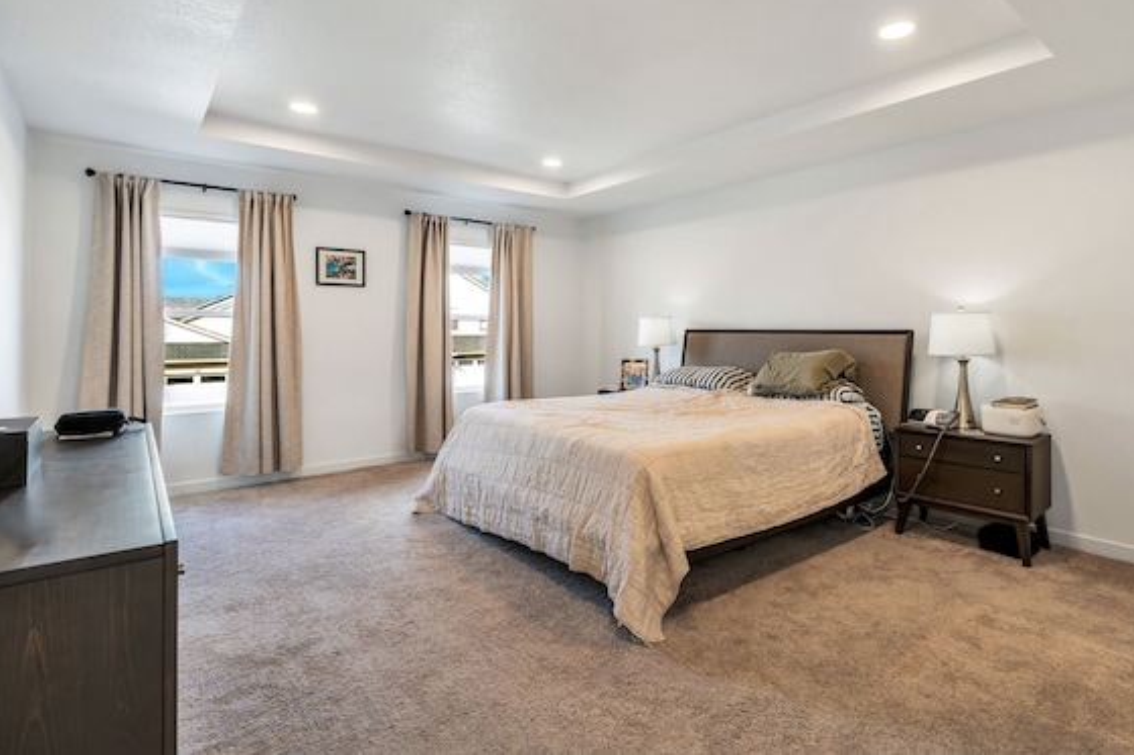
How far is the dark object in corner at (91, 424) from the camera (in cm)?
215.6
